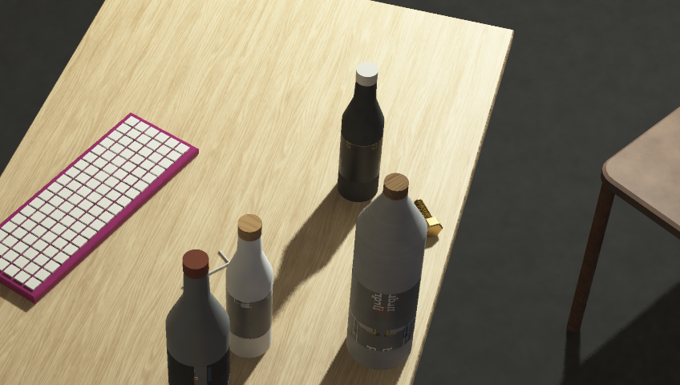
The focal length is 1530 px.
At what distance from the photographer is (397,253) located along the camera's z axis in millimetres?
1847

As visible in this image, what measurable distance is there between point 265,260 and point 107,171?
0.40 meters

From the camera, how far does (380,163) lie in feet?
7.21

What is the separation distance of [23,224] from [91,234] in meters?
0.10

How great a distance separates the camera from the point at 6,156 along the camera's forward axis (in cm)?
343.4

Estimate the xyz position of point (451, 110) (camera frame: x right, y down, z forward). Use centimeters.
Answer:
(17.2, -12.7, 236.4)

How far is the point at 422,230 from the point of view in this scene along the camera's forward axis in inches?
73.25

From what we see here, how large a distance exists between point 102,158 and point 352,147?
1.236 feet

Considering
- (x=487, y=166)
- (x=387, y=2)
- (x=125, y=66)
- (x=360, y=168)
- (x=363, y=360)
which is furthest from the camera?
(x=387, y=2)

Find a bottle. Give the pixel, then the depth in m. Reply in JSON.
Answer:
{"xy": [249, 292], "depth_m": 1.920}

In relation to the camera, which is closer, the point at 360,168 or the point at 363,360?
the point at 363,360

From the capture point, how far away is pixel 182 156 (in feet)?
7.38

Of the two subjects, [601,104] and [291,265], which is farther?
[601,104]

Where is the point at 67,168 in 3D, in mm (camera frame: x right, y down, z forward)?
(-395, -34, 2219)

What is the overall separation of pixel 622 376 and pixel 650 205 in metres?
0.46

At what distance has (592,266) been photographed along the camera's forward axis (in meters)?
3.01

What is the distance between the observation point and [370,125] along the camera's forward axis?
2117mm

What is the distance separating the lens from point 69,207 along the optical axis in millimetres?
2164
